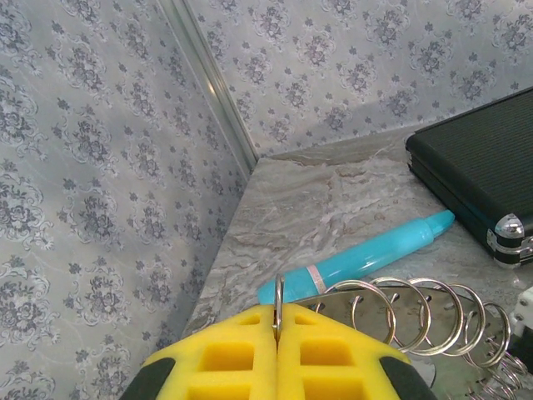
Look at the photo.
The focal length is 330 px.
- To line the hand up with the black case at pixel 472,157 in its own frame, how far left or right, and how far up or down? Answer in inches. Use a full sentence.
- In gripper coordinates, pointing the fingers straight at the black case at pixel 472,157 calls for a shift of 8.6 inches to the right and 1.6 inches down.
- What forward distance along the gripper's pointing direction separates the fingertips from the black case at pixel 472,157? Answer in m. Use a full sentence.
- Along the tool axis, the black case at pixel 472,157 sits beyond the tool tip by 0.275 metres.
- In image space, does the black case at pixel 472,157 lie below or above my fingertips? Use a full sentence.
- The black case at pixel 472,157 appears above the fingertips in the frame.
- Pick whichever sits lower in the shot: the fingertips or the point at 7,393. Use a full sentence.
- The point at 7,393 is lower in the shot.
